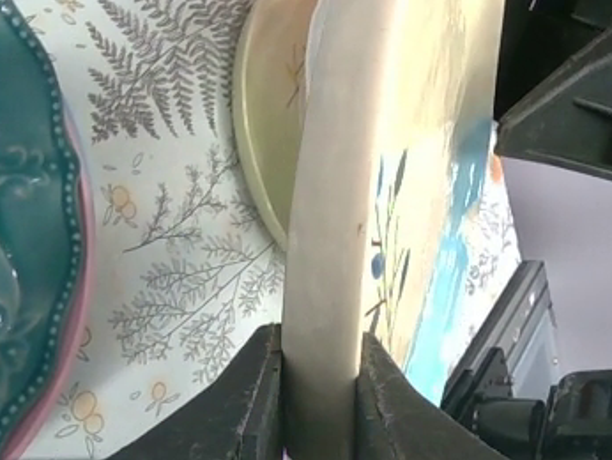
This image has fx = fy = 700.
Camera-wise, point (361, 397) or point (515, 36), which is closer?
point (361, 397)
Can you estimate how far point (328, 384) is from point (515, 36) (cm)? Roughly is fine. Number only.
23
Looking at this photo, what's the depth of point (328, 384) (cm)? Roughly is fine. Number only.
12
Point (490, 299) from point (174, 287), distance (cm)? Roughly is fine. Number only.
44
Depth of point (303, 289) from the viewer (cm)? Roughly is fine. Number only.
11
